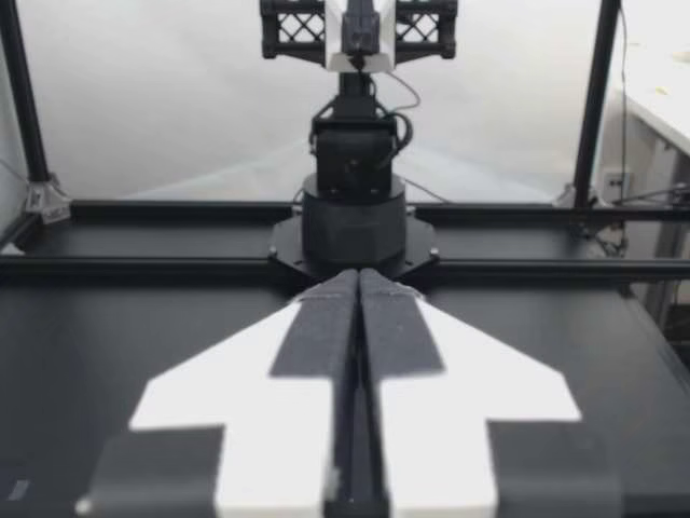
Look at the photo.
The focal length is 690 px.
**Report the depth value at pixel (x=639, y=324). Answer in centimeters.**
69.7

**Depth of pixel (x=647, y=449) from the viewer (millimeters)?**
539

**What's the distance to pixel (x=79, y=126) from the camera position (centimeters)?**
98.5

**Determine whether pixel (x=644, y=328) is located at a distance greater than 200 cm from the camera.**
no

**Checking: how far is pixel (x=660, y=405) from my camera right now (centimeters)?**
58.6

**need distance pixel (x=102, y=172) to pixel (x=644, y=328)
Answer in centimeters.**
77.3

